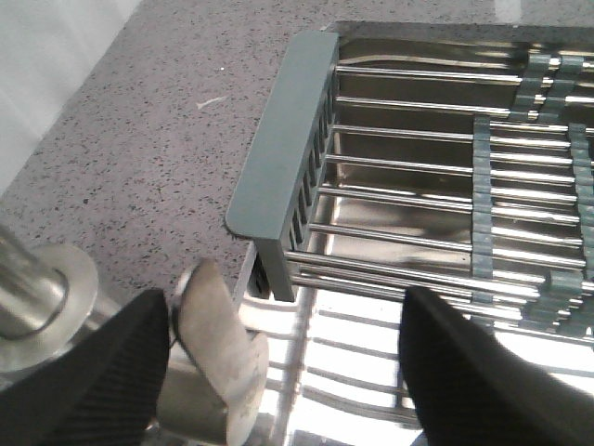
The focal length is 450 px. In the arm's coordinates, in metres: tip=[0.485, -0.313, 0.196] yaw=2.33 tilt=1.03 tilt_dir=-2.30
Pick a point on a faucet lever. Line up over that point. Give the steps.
Faucet lever: pixel (218, 357)
Going straight down, the gripper lands at: (311, 409)
Gap right in the picture ≈ -0.021 m
Gap up in the picture ≈ -0.005 m, ignoring height (the point only appears above the landing spot because of the viewpoint)
Picture right, in the arm's axes = (cos(yaw), sin(yaw)) = (cos(2.33), sin(2.33)) = (-0.688, 0.725)
Picture up, in the arm's axes = (-sin(yaw), cos(yaw)) = (-0.725, -0.688)
Move = gap right * picture right + gap up * picture up = -0.021 * (-0.688, 0.725) + (-0.005) * (-0.725, -0.688) = (0.018, -0.012) m
New position = tip + move = (0.485, -0.313) + (0.018, -0.012) = (0.503, -0.325) m
Length of the move = sqrt(0.018^2 + (-0.012)^2) = 0.022 m
Lined up before moving (within 0.02 m)? 0.022 >= 0.02, so no
